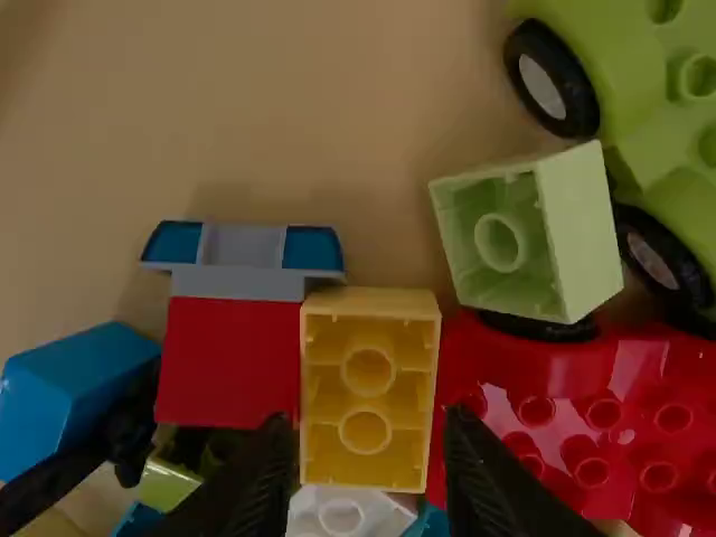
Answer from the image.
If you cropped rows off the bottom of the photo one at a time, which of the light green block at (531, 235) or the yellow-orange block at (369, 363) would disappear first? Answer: the yellow-orange block
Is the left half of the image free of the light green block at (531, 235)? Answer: yes
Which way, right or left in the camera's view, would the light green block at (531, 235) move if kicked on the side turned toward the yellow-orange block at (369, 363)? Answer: right
